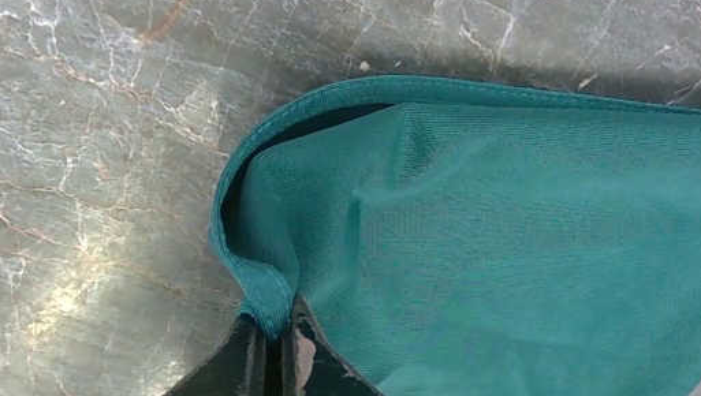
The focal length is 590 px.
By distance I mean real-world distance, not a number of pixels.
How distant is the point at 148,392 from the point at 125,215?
94 mm

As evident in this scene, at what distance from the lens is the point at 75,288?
0.625 ft

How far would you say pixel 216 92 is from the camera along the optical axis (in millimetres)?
155

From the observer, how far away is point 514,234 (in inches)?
7.87

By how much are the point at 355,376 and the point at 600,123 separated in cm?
11.6

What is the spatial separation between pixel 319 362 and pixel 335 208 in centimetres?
8.2

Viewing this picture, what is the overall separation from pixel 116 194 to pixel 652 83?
0.508 feet

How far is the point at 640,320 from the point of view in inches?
9.25

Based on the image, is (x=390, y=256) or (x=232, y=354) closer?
(x=232, y=354)

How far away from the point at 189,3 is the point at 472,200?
0.10 meters

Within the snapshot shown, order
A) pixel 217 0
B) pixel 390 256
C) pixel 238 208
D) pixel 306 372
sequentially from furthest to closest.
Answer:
pixel 390 256, pixel 238 208, pixel 217 0, pixel 306 372

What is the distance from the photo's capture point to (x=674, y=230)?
0.675 feet

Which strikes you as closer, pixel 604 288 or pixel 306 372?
pixel 306 372

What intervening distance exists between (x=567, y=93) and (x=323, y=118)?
0.07 m

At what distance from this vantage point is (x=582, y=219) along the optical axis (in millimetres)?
199

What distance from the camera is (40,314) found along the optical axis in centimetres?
19.5

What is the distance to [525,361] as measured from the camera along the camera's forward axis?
0.24m

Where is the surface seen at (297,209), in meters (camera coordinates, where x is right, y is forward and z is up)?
(-0.016, 0.173, -0.004)

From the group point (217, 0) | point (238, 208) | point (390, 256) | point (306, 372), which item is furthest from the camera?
point (390, 256)

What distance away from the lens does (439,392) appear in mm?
249

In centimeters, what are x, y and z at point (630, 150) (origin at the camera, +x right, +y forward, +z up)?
(7.9, 17.9, 1.3)

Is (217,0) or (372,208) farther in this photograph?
(372,208)

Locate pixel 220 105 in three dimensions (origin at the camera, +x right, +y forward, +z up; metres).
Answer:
(-0.035, 0.158, 0.025)
